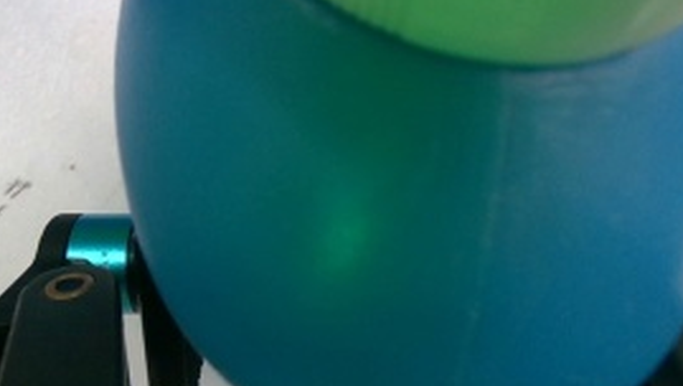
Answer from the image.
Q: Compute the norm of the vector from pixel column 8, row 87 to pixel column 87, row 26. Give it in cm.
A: 4.1 centimetres
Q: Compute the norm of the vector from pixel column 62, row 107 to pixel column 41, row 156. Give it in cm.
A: 2.2 centimetres
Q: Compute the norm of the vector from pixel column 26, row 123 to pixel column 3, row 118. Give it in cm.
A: 1.0 centimetres
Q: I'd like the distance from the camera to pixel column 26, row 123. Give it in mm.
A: 204 millimetres
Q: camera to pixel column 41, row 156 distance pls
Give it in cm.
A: 20.0 centimetres
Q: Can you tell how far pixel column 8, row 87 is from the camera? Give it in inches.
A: 8.2 inches
